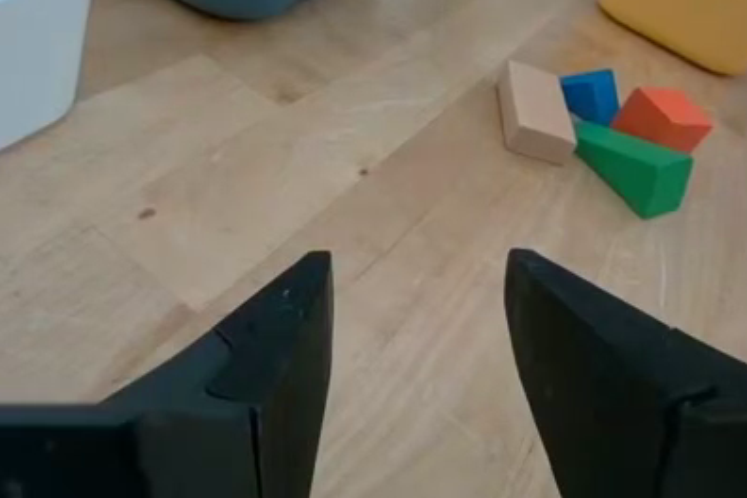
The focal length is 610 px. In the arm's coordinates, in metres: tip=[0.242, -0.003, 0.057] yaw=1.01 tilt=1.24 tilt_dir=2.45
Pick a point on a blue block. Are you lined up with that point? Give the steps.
Blue block: pixel (589, 89)
Going straight down, the gripper lands at: (309, 450)
Offset right in the image ~ 0.133 m
Offset up in the image ~ 0.200 m
Image right, in the arm's axes = (cos(yaw), sin(yaw)) = (cos(1.01), sin(1.01)) = (0.532, 0.847)
Image up, in the arm's axes = (-sin(yaw), cos(yaw)) = (-0.847, 0.532)
Move = offset right * image right + offset up * image up = 0.133 * (0.532, 0.847) + 0.200 * (-0.847, 0.532) = (-0.099, 0.219) m
Target = tip + move = (0.242, -0.003) + (-0.099, 0.219) = (0.143, 0.216) m
Length of the move = sqrt((-0.099)**2 + 0.219**2) = 0.240 m
Lined up (within 0.02 m)? 0.240 >= 0.02, so no
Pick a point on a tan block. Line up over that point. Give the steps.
Tan block: pixel (538, 129)
Going straight down, the gripper lands at: (309, 450)
Offset right in the image ~ 0.092 m
Offset up in the image ~ 0.151 m
Image right, in the arm's axes = (cos(yaw), sin(yaw)) = (cos(1.01), sin(1.01)) = (0.532, 0.847)
Image up, in the arm's axes = (-sin(yaw), cos(yaw)) = (-0.847, 0.532)
Move = offset right * image right + offset up * image up = 0.092 * (0.532, 0.847) + 0.151 * (-0.847, 0.532) = (-0.079, 0.158) m
Target = tip + move = (0.242, -0.003) + (-0.079, 0.158) = (0.163, 0.155) m
Length of the move = sqrt((-0.079)**2 + 0.158**2) = 0.177 m
Already lined up (within 0.02 m)? 0.177 >= 0.02, so no
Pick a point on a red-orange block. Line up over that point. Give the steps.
Red-orange block: pixel (661, 116)
Going straight down, the gripper lands at: (309, 450)
Offset right in the image ~ 0.154 m
Offset up in the image ~ 0.170 m
Image right, in the arm's axes = (cos(yaw), sin(yaw)) = (cos(1.01), sin(1.01)) = (0.532, 0.847)
Image up, in the arm's axes = (-sin(yaw), cos(yaw)) = (-0.847, 0.532)
Move = offset right * image right + offset up * image up = 0.154 * (0.532, 0.847) + 0.170 * (-0.847, 0.532) = (-0.062, 0.221) m
Target = tip + move = (0.242, -0.003) + (-0.062, 0.221) = (0.180, 0.218) m
Length of the move = sqrt((-0.062)**2 + 0.221**2) = 0.230 m
Already lined up (within 0.02 m)? 0.230 >= 0.02, so no
